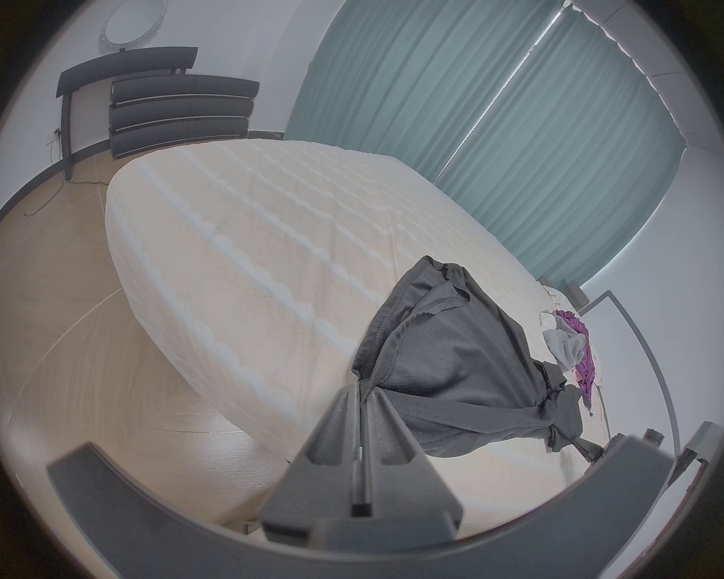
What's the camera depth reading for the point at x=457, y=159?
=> 125.4 centimeters
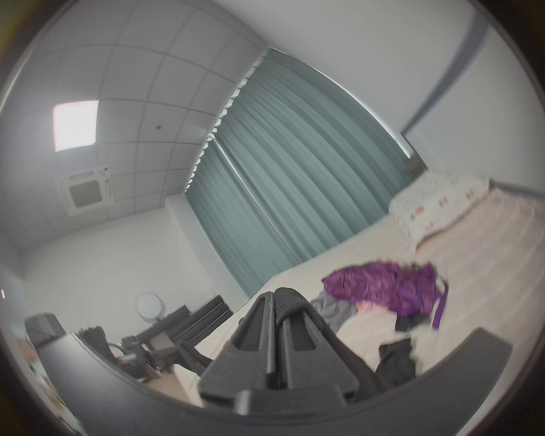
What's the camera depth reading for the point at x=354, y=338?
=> 31.9 centimeters
